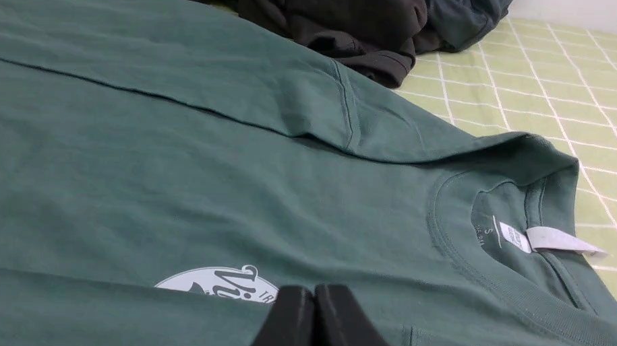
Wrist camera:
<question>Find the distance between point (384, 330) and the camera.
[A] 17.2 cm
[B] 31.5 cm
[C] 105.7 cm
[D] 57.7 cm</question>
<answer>B</answer>
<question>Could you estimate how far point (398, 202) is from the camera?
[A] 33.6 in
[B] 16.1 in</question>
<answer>B</answer>
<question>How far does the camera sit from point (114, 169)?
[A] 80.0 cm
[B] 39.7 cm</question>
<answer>B</answer>
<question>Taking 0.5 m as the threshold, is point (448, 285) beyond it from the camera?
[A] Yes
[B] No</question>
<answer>B</answer>
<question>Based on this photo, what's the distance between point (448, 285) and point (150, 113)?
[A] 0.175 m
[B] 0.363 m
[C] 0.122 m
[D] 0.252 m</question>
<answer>D</answer>
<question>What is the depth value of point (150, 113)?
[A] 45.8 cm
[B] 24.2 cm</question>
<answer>A</answer>
